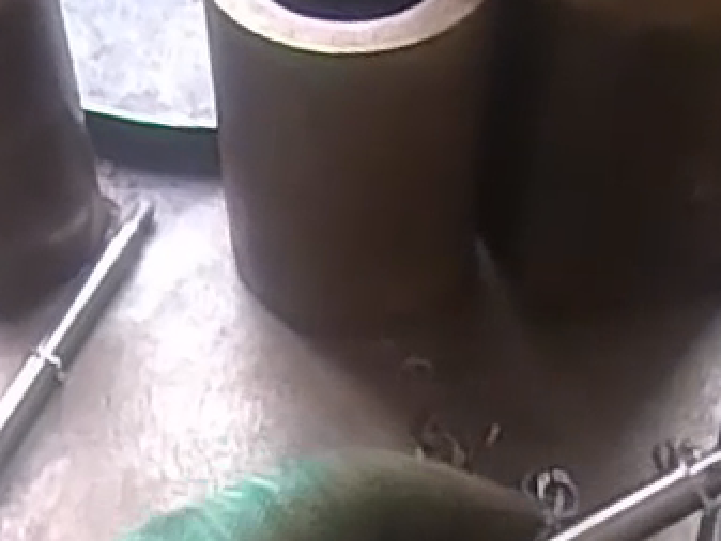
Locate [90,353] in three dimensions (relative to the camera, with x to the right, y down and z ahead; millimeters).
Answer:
(-94, 29, 470)

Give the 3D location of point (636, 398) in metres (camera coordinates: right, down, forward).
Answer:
(0.093, 0.043, 0.462)

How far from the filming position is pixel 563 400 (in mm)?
463

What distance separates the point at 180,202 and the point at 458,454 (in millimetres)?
150

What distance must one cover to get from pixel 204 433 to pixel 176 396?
0.018 meters

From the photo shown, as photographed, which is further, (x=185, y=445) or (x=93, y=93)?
(x=93, y=93)

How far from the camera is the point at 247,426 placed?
1.495 ft

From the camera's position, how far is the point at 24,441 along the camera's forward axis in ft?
1.470

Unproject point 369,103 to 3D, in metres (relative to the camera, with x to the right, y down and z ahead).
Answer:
(0.002, -0.048, 0.391)

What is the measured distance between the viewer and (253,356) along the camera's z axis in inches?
18.59

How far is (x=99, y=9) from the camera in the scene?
21.81 inches

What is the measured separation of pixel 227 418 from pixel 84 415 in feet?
0.158

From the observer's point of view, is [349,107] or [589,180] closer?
[349,107]

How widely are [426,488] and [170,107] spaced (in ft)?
0.794

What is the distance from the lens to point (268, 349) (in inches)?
18.65

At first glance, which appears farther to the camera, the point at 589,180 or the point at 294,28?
the point at 589,180

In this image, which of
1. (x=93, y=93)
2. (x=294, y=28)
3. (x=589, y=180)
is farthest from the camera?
(x=93, y=93)

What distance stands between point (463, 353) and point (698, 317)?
0.085 m

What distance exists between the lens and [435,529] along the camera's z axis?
320 mm

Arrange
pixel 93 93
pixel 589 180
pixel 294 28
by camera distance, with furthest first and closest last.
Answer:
pixel 93 93 > pixel 589 180 > pixel 294 28

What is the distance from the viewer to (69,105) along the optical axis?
45.1 cm

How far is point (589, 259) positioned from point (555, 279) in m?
0.015

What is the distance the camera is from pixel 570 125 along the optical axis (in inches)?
16.85
